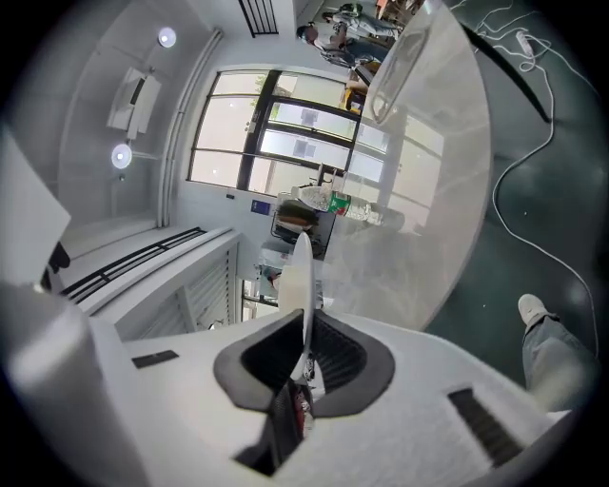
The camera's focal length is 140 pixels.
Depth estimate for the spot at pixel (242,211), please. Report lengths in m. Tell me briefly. The spot at pixel (242,211) sits about 3.55 meters away.
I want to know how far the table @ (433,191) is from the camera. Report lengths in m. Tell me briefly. It's 0.18 meters away.
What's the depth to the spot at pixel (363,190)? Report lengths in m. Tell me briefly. That's 0.49 meters.
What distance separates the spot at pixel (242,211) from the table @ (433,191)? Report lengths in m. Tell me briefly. Just about 3.92 meters.
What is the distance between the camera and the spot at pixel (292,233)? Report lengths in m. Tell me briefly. 3.23 meters from the camera.
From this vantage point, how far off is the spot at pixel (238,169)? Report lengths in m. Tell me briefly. Close to 3.53 meters.
